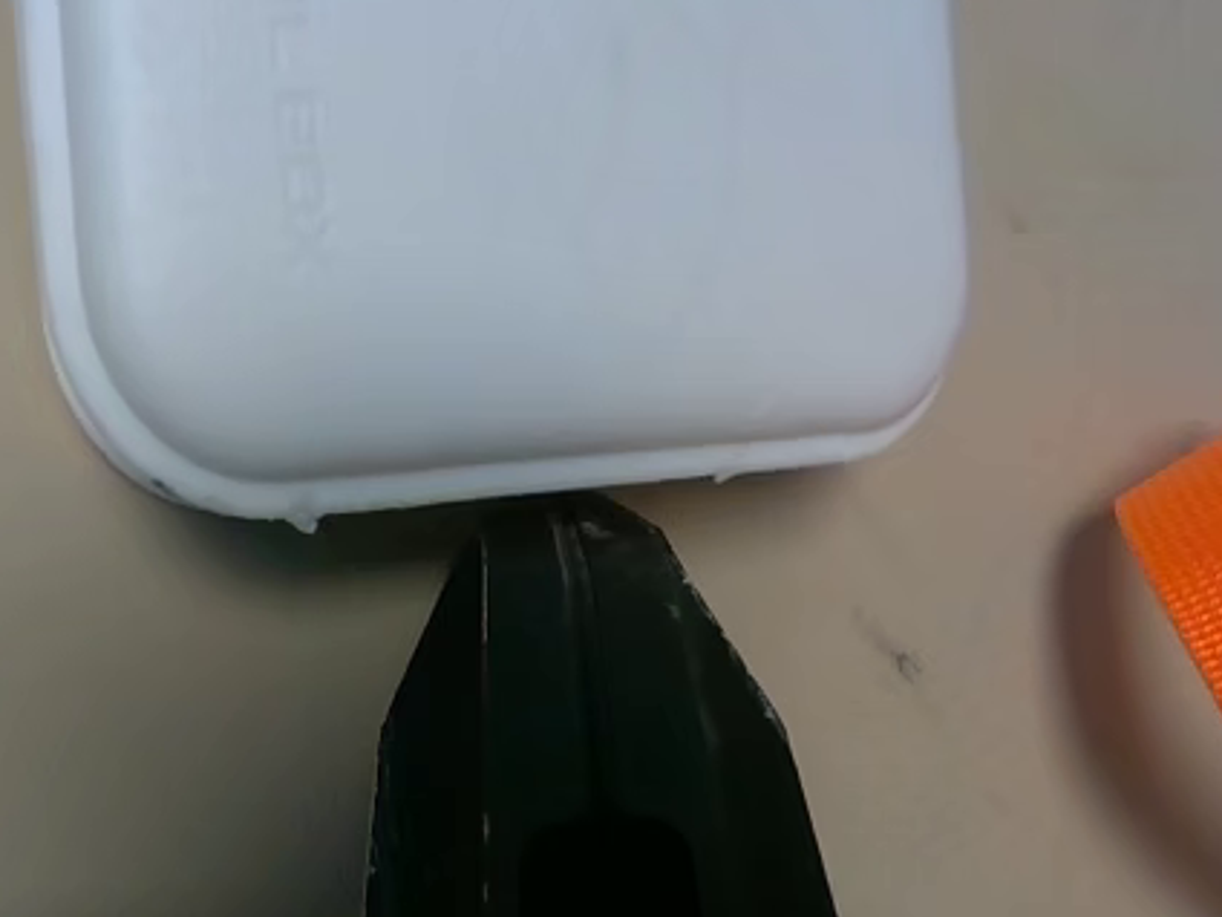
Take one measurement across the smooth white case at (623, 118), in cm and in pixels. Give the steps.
True span ≈ 8.6 cm
Edges: (31, 156), (952, 97)
Span in pixels = sqrt((952 - 31)^2 + (156 - 97)^2) = 923 px
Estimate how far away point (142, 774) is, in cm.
10.3
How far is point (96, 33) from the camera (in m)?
0.089
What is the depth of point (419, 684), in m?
0.092
